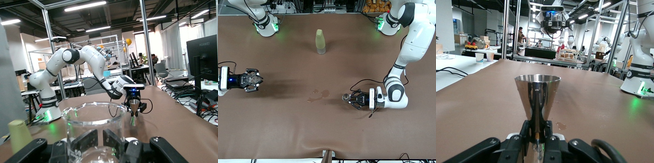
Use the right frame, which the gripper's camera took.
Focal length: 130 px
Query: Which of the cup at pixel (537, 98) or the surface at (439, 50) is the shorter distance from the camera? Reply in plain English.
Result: Measured from the camera, the closer of the cup at pixel (537, 98) and the surface at (439, 50) is the cup at pixel (537, 98).
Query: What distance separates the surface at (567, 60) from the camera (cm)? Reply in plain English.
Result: In camera coordinates, the surface at (567, 60) has a depth of 228.3 cm.
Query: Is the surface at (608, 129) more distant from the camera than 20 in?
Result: nope
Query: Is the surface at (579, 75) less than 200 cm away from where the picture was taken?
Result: yep
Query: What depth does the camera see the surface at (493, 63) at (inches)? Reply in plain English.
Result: Seen from the camera, the surface at (493, 63) lies at a depth of 45.6 in.
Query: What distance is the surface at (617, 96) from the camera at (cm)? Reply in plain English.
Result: The distance from the camera to the surface at (617, 96) is 74.2 cm.
